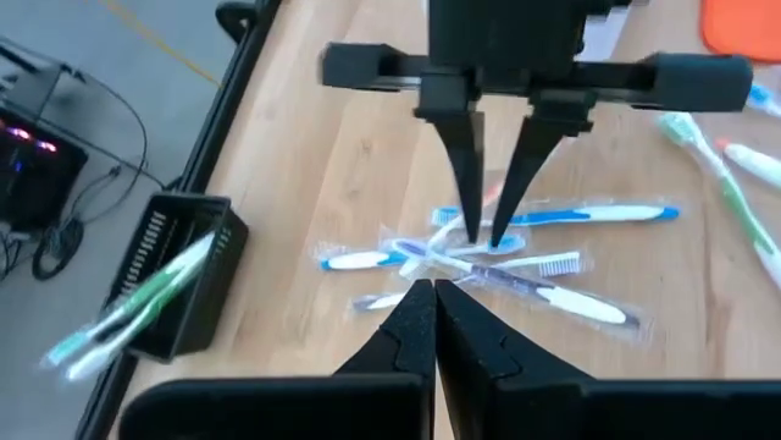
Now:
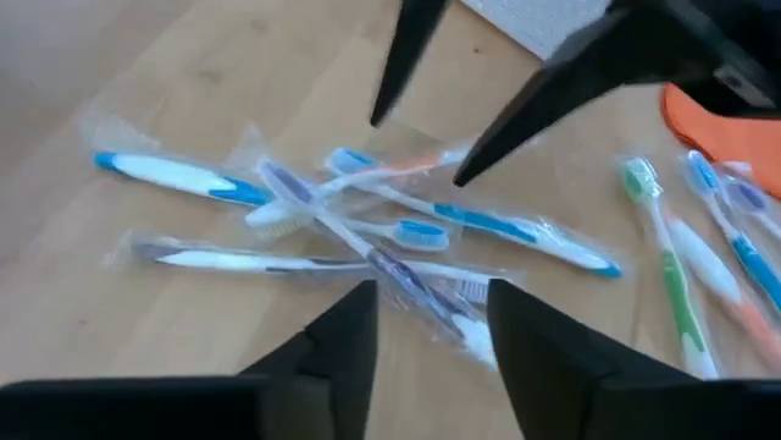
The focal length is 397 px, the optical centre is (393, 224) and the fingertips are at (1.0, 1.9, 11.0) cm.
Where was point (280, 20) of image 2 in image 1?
[376, 137]
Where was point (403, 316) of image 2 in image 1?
[505, 300]
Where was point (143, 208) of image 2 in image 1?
[351, 283]
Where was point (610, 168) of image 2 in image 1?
[651, 126]
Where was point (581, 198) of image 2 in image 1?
[628, 164]
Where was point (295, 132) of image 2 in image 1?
[408, 210]
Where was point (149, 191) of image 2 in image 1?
[350, 273]
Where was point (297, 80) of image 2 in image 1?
[398, 174]
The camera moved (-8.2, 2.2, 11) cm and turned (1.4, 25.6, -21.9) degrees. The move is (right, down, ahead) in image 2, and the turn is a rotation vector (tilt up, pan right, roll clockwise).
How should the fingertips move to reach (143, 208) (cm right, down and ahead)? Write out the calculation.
In image 1: (351, 283)
Lens distortion: small
With the camera's turn undone = (351, 283) rotated by (-1.4, -25.6, 21.9) degrees = (126, 243)
Parallax in y = 243 - 208 = 35 px
Pixels from centre = 243 - 224 = 19 px
Depth = (focal length * move down - pixels from centre * move ahead) / parallax = (397 * 2.2 - 19 * 11) / 35 = (873.4 - 209) / 35 = 664.4 / 35 = 19.0 cm
Right of the camera = (x - centre x) * depth / focal length = (143 - 393) * 19.0 / 397 = -12.0 cm
Down from the camera = (y - centre y) * depth / focal length = (208 - 224) * 19.0 / 397 = -0.8 cm
From the fingertips = (right, down, depth) - fingertips = (-12.0, -0.8, 19.0) - (1.0, 1.9, 11.0) = (-13.0, -2.7, 8.0) cm
If I closed now, would that point be between the fingertips? no
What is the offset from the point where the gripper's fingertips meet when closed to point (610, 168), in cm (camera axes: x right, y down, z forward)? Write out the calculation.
In image 1: (651, 126)
Lens distortion: small
With the camera's turn undone = (651, 126) rotated by (-1.4, -25.6, 21.9) degrees = (460, 207)
Parallax in x = 460 - 610 = -150 px
Pixels from centre = 460 - 393 = 67 px
Depth = (focal length * move right - pixels from centre * move ahead) / parallax = (397 * (-8.2) - 67 * 11) / (-150) = (-3255.4 - 737) / (-150) = -3992.4 / (-150) = 26.6 cm
Right of the camera = (x - centre x) * depth / focal length = (610 - 393) * 26.6 / 397 = 14.5 cm
Down from the camera = (y - centre y) * depth / focal length = (168 - 224) * 26.6 / 397 = -3.8 cm
From the fingertips = (right, down, depth) - fingertips = (14.5, -3.8, 26.6) - (1.0, 1.9, 11.0) = (13.5, -5.7, 15.6) cm
If I closed now, would that point be between the fingertips? no
